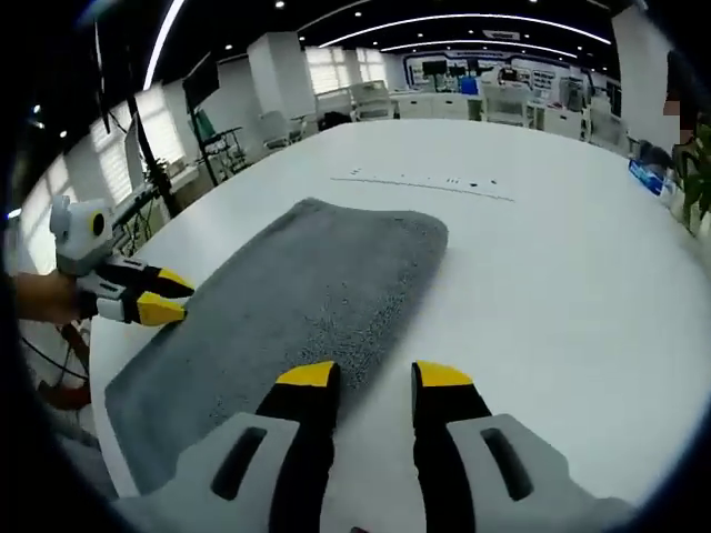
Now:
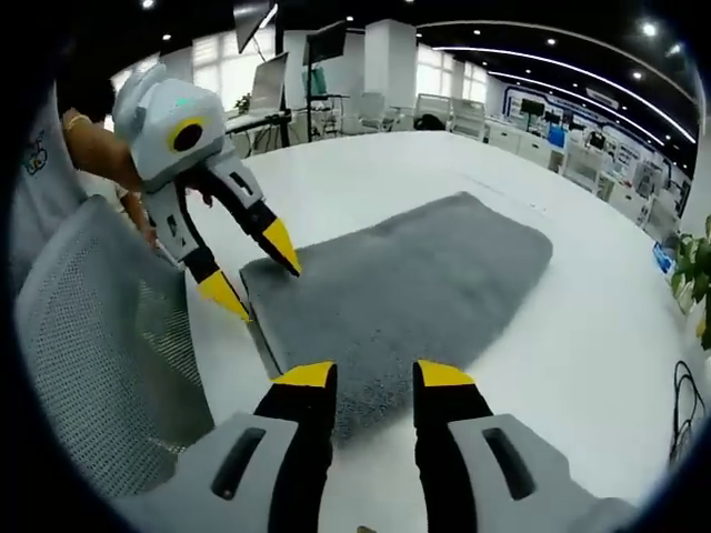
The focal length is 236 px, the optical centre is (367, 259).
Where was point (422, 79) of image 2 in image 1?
[318, 80]
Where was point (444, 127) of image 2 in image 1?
[350, 118]
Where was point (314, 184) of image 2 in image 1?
hidden
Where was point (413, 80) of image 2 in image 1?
[308, 85]
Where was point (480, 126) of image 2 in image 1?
[387, 104]
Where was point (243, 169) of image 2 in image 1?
moved
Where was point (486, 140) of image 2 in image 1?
[396, 115]
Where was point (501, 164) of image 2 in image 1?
[412, 138]
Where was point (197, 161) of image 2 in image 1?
moved
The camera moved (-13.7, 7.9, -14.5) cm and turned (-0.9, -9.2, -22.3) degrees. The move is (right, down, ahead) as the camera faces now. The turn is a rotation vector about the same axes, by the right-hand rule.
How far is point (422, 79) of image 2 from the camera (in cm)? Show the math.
In image 1: (318, 80)
Lens distortion: too large to triangulate
Depth by eye ≈ 413.8 cm
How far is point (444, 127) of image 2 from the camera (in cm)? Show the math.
In image 1: (350, 118)
Lens distortion: too large to triangulate
Depth by eye ≈ 230.2 cm
